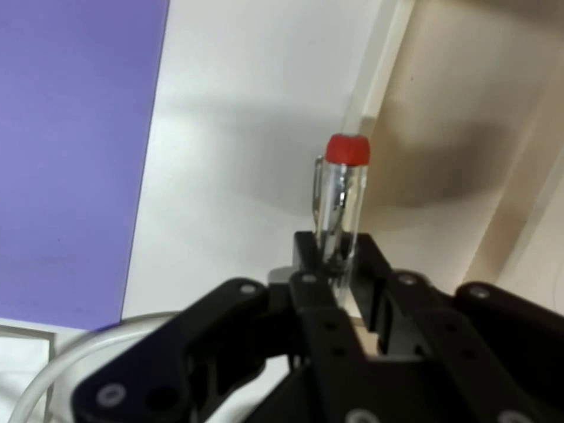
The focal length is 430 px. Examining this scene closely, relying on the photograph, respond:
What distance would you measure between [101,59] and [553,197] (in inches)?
8.50

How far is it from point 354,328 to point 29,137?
0.525 ft

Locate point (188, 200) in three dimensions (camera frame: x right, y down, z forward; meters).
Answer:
(-0.044, -0.005, 0.200)

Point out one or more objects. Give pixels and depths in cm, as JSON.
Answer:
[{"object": "screwdriver", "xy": [341, 200], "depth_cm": 15.2}]

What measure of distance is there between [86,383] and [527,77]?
0.678 ft

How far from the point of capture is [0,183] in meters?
0.185

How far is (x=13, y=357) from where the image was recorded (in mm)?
219

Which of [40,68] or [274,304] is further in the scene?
[40,68]

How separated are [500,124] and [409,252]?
0.073m

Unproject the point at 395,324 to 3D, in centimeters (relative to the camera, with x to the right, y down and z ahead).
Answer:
(3.0, 3.0, 11.7)

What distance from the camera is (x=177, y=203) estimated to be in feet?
0.654

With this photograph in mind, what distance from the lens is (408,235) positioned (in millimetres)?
218

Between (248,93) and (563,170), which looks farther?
(563,170)

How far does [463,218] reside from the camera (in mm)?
217

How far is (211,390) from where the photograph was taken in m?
0.104

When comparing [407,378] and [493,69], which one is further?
[493,69]

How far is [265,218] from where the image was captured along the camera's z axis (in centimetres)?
20.8

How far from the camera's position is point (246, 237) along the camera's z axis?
0.690 feet
